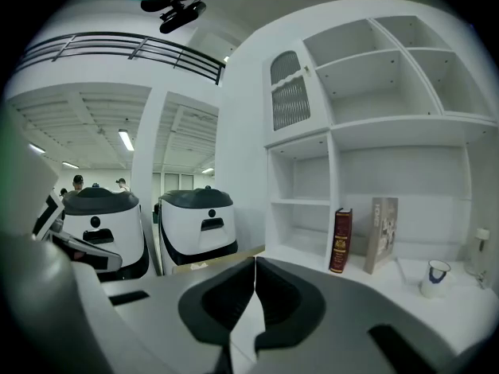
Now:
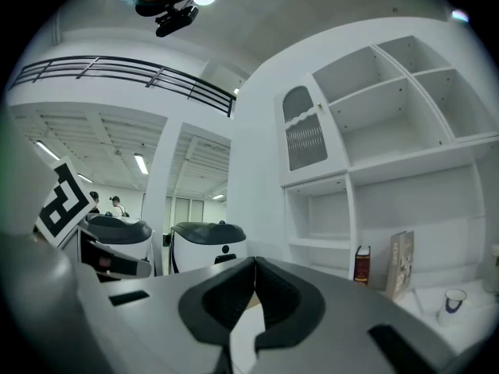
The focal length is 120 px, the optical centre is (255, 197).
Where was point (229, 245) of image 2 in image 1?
[216, 209]
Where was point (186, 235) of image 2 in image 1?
[173, 201]
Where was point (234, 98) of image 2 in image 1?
[223, 65]
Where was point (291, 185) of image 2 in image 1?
[274, 145]
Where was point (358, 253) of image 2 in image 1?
[339, 211]
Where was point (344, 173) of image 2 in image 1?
[326, 131]
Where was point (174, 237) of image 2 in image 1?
[162, 205]
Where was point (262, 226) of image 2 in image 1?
[249, 193]
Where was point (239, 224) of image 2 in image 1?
[226, 191]
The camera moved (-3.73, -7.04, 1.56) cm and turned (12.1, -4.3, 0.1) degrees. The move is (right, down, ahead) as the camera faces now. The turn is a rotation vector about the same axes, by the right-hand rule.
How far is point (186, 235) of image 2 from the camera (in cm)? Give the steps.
In image 1: (173, 201)
Lens distortion: too large to triangulate
Depth by eye ~ 68.7 cm
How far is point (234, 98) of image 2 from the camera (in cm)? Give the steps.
In image 1: (223, 65)
Lens distortion: too large to triangulate
Depth by eye ~ 230.6 cm
